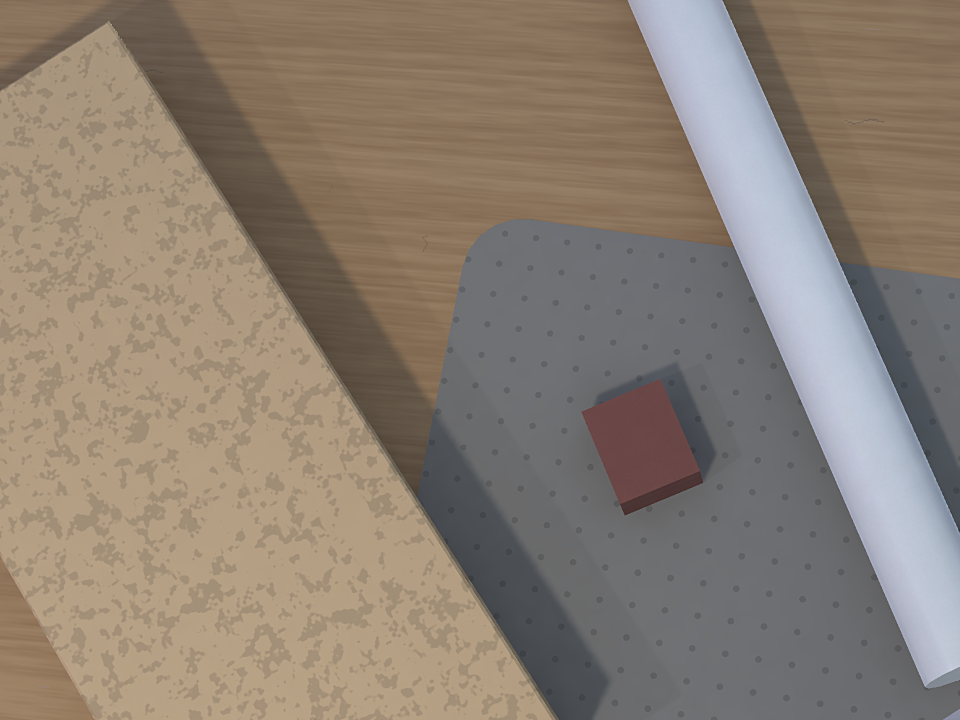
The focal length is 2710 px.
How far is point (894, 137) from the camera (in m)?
0.776
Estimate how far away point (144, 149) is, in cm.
76.1
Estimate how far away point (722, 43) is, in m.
0.765
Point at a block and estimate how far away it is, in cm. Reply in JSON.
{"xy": [642, 447], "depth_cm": 74.6}
